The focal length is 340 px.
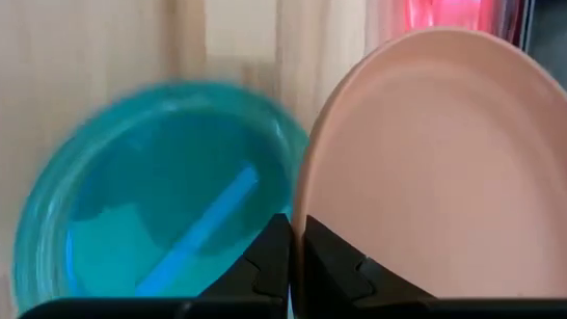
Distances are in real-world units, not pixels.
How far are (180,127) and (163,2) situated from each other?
0.186 ft

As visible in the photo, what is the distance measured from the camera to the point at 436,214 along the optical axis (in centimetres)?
15.5

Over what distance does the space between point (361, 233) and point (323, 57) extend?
0.119 metres

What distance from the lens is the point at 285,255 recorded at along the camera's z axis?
7.6cm

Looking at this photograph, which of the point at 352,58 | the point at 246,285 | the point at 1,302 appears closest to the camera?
the point at 246,285

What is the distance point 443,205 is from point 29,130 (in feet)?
0.587

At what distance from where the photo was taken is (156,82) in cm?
15.4

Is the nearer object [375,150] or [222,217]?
[375,150]

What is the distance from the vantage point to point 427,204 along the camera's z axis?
0.153 metres

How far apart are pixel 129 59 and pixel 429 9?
22.9cm

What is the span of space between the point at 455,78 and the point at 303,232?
11.7 cm

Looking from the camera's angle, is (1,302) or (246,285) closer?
(246,285)

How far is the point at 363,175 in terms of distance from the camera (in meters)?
0.140

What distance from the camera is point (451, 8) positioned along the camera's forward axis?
0.933ft

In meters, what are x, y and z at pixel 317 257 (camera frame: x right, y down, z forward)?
(0.008, 0.023, 0.079)

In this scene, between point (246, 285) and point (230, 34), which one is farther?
point (230, 34)

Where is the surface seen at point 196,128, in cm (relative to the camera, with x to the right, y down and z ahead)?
(-4.4, -1.6, 16.8)

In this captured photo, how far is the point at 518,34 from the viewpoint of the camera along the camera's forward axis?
12.32 inches

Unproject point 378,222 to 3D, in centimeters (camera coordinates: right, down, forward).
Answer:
(3.9, 2.6, 14.0)

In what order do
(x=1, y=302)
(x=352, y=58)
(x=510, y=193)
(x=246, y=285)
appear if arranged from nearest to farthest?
(x=246, y=285) < (x=1, y=302) < (x=510, y=193) < (x=352, y=58)

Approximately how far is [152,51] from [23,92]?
54 millimetres

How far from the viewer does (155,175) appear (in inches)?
6.22

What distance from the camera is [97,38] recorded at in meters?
0.137
